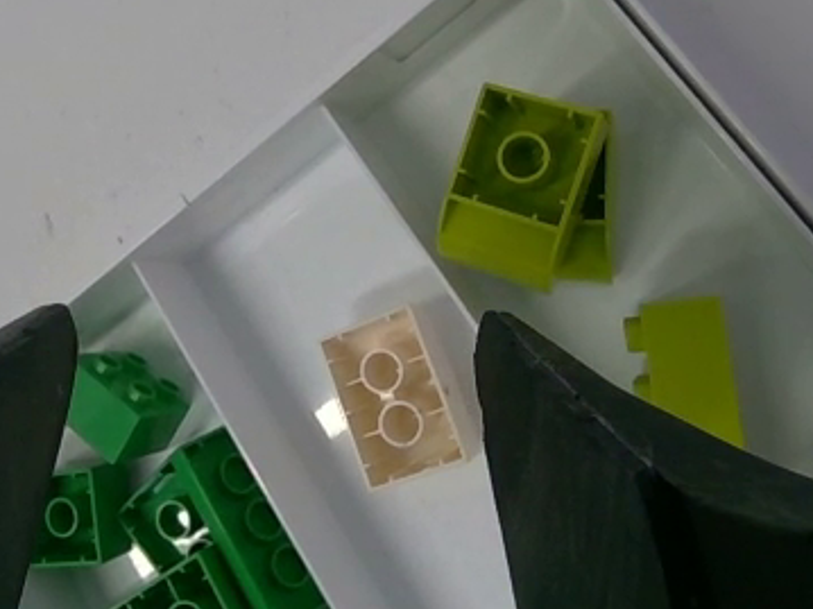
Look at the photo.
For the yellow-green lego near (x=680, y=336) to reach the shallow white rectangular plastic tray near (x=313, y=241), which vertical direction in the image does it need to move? up
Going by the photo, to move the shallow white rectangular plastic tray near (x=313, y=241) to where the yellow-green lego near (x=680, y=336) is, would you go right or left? right
